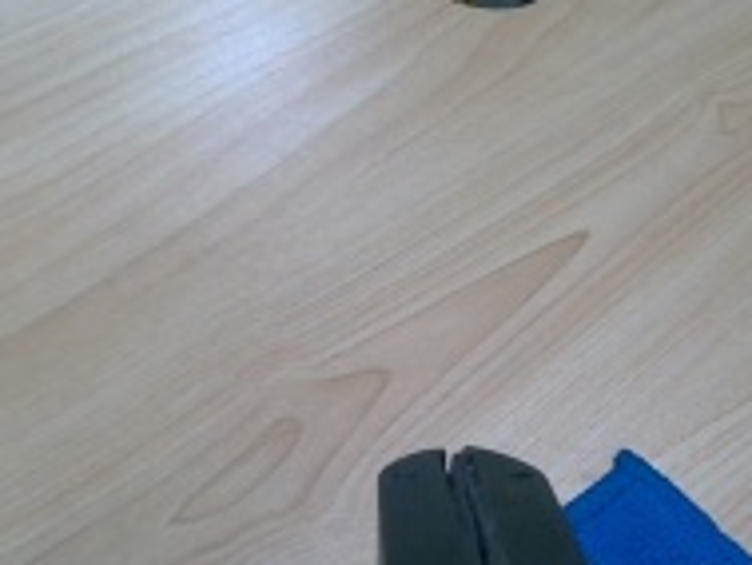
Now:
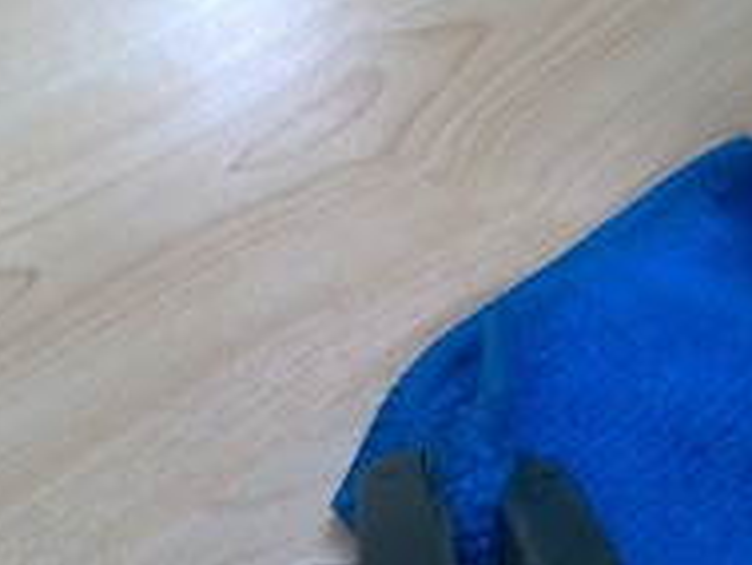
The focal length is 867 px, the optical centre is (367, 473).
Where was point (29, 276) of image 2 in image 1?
out of view
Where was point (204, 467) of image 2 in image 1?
out of view
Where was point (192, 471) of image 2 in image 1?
out of view
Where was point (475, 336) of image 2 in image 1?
out of view
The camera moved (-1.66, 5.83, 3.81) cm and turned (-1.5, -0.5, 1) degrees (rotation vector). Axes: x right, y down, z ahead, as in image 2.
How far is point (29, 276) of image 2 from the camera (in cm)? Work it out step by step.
Same point in image 1: out of view, so can't triangulate
Depth by eye ≈ 13.6 cm
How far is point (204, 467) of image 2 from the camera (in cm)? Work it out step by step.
Same point in image 1: out of view, so can't triangulate
Depth by eye ≈ 12.3 cm
